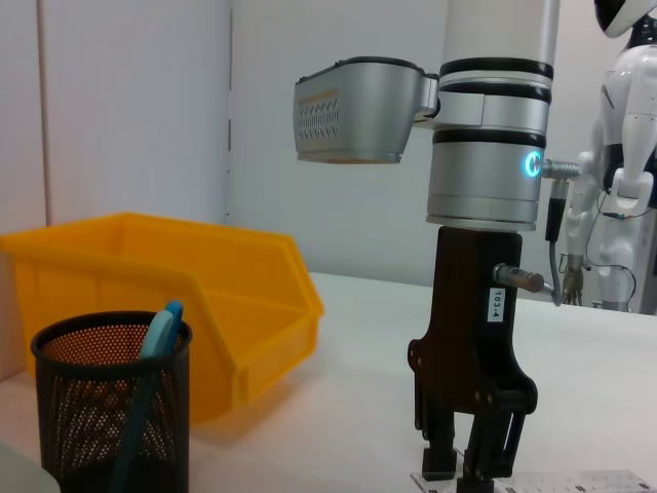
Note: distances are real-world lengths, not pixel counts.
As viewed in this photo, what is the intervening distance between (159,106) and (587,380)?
51.8 centimetres

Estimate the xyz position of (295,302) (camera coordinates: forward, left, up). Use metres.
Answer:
(0.524, 0.022, -0.045)

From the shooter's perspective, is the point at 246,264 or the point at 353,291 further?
the point at 353,291

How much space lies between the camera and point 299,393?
506 mm

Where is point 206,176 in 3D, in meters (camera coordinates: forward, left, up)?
(0.841, 0.154, 0.098)

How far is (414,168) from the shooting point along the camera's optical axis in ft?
2.705

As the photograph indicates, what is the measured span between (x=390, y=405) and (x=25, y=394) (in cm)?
28.3

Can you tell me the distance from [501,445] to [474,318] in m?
0.065

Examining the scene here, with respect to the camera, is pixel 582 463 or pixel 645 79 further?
pixel 645 79

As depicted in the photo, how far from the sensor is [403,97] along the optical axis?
0.919 feet

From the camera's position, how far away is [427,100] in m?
0.290

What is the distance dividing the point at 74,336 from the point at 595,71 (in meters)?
2.227

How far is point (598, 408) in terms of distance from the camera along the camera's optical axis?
507mm

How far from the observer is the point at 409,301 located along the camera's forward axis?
757 mm

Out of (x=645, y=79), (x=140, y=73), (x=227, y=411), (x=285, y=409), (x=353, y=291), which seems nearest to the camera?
(x=227, y=411)

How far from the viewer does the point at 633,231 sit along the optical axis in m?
1.737

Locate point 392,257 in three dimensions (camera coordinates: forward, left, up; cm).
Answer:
(85.7, -9.8, -1.1)

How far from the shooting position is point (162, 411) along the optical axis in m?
0.327

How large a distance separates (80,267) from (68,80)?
0.190 metres

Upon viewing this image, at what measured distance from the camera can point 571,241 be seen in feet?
7.241

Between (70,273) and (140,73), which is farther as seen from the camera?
(140,73)

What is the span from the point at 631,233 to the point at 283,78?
4.190ft

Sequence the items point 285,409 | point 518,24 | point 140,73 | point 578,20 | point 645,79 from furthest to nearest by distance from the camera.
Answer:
point 578,20, point 645,79, point 140,73, point 285,409, point 518,24
